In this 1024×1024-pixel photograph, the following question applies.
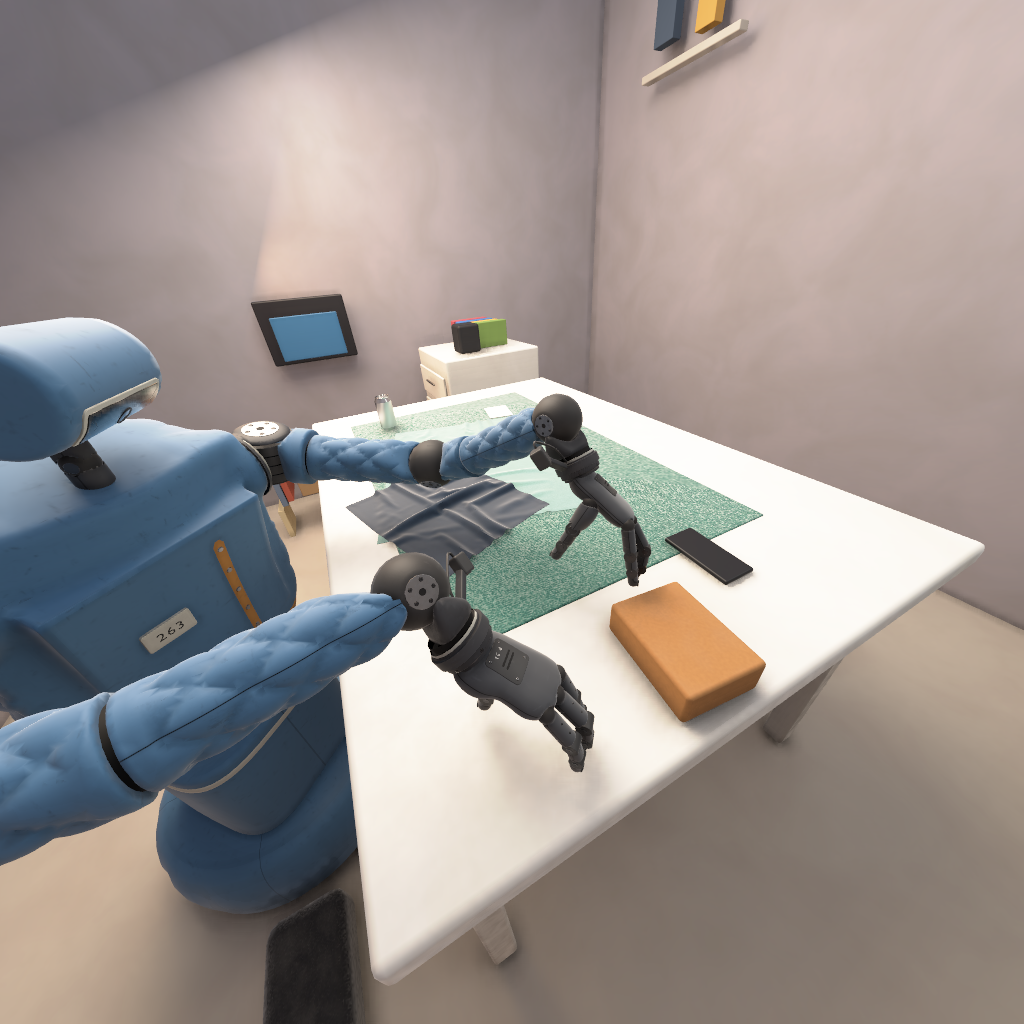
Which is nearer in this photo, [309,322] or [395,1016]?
[395,1016]

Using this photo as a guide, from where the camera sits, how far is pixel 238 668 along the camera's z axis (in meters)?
0.252

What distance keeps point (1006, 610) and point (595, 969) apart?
185.3 centimetres

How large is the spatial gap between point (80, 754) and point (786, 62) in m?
2.634

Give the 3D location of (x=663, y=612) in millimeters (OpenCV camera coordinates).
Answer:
(215, 142, 525)

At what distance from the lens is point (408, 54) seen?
180.7cm

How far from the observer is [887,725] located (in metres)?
1.115

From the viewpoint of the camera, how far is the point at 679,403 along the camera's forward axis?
7.856 feet

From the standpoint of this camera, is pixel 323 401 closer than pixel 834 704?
No

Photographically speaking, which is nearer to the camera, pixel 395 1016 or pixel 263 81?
pixel 395 1016

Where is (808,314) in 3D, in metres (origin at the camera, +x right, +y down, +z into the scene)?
(1.311, -0.873, 1.637)

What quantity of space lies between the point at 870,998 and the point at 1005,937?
0.337m

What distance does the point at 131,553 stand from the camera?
1.606 feet

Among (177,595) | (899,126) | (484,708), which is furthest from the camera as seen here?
(899,126)

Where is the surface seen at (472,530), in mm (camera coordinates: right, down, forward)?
(-86, 40, 806)

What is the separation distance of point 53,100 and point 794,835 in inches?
138.07

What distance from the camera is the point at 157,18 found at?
4.794 feet

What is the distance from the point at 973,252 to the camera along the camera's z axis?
47.06 inches

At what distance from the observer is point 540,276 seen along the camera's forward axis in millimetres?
2579

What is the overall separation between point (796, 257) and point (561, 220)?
150.1cm

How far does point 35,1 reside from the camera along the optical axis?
1.337 metres

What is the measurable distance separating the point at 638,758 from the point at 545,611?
0.778ft

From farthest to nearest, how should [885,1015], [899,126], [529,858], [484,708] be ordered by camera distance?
1. [899,126]
2. [885,1015]
3. [484,708]
4. [529,858]
